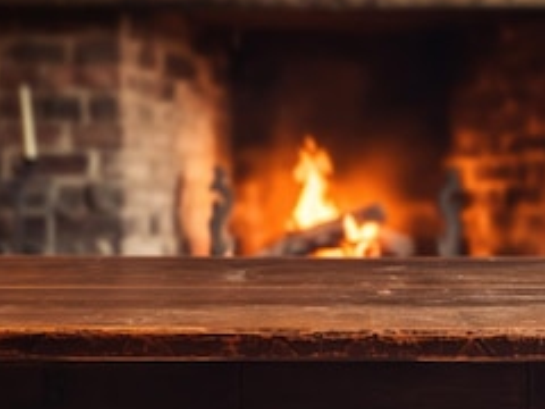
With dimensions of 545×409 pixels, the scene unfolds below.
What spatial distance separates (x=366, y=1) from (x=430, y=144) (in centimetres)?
96

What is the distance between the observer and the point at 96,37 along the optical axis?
4.16 m

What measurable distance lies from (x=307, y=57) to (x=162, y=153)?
804 mm

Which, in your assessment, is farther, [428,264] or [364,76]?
[364,76]

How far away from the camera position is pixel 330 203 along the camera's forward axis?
4.75 metres

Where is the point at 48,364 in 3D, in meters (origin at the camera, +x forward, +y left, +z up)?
(1.24, 0.24, -0.17)

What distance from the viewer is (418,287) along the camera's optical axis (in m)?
1.36

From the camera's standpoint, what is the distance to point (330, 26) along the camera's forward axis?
4.63 metres

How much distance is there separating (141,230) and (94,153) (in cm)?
33

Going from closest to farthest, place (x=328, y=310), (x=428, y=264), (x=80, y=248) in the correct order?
(x=328, y=310)
(x=428, y=264)
(x=80, y=248)

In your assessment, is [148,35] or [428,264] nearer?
[428,264]

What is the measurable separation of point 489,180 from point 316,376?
3.47 metres

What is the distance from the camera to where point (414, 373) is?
3.97 feet

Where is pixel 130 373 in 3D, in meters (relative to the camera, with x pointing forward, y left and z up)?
(1.24, 0.15, -0.18)

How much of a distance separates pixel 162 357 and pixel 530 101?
140 inches

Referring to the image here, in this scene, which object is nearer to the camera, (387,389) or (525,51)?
(387,389)

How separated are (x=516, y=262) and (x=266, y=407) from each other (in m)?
0.63

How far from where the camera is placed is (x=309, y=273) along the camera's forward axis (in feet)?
5.13

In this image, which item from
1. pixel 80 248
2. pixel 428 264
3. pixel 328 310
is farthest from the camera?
pixel 80 248

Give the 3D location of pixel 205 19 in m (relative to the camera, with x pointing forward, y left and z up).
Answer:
(4.44, 0.25, 0.70)

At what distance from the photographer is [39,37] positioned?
13.7 ft

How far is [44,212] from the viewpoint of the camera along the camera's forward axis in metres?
4.16

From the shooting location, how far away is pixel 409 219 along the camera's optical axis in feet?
15.7
